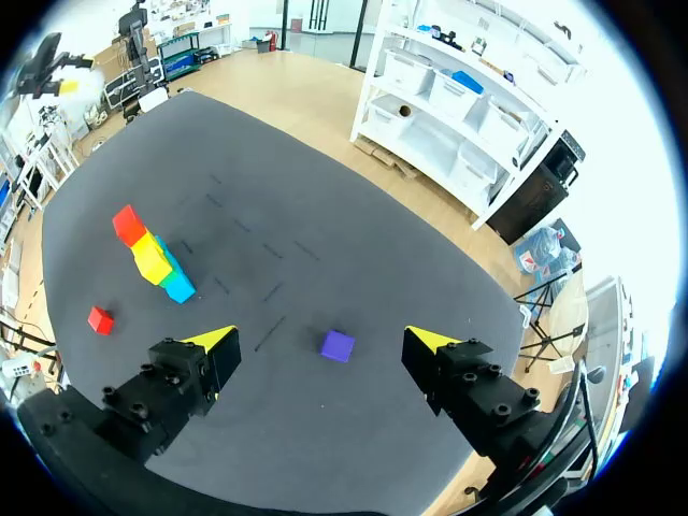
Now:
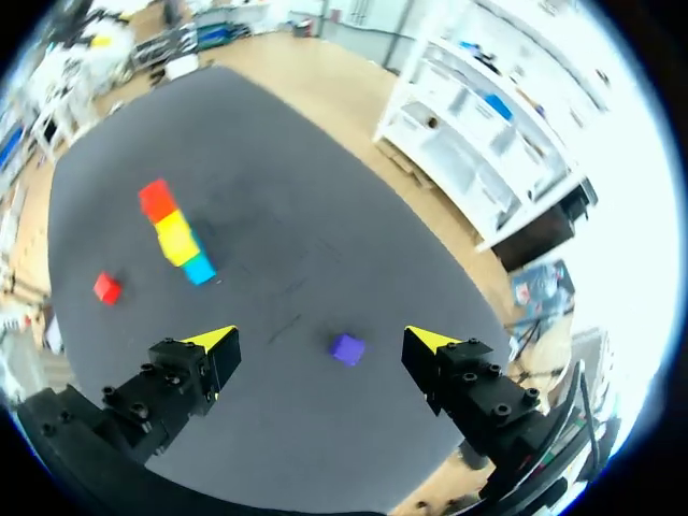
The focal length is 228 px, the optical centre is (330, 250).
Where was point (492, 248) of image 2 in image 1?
[488, 223]
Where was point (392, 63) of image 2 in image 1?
[359, 62]
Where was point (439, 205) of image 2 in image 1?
[427, 192]
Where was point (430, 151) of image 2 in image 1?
[408, 139]
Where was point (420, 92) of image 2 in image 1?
[387, 83]
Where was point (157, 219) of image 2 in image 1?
[132, 242]
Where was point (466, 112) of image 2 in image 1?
[435, 93]
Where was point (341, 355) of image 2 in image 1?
[330, 352]
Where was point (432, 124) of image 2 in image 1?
[404, 112]
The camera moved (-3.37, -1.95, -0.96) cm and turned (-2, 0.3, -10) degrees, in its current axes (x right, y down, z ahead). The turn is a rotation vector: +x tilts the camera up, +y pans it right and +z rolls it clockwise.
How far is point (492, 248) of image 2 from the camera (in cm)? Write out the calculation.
Same point in image 1: (488, 223)
Lens distortion: too large to triangulate
Estimated depth ≈ 139.0 cm
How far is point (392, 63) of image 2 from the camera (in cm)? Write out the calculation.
Same point in image 1: (359, 62)
Lens distortion: too large to triangulate
Estimated depth ≈ 223.5 cm
